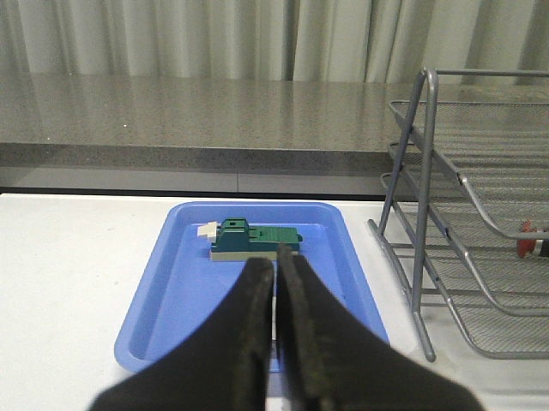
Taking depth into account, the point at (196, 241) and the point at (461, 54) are 99 cm apart.
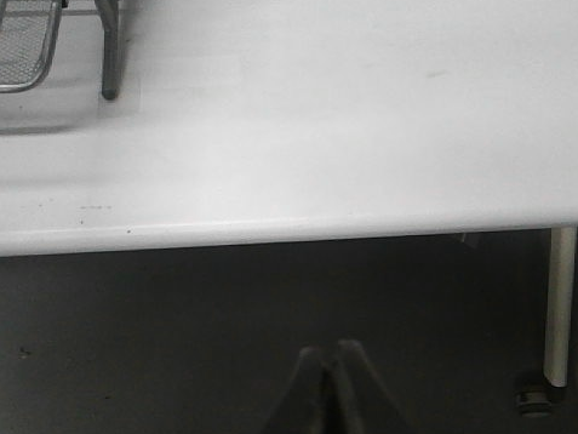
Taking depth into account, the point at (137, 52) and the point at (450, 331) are 82 cm apart.
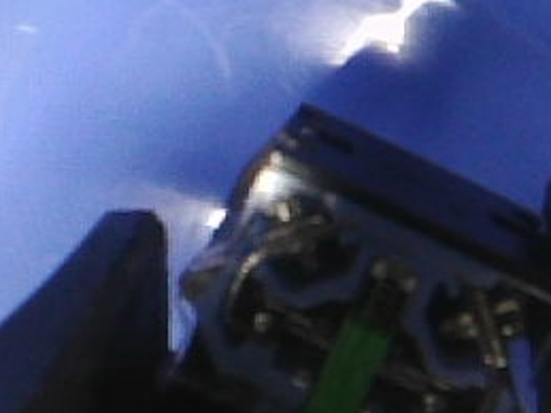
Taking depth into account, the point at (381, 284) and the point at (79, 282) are 3 cm apart.
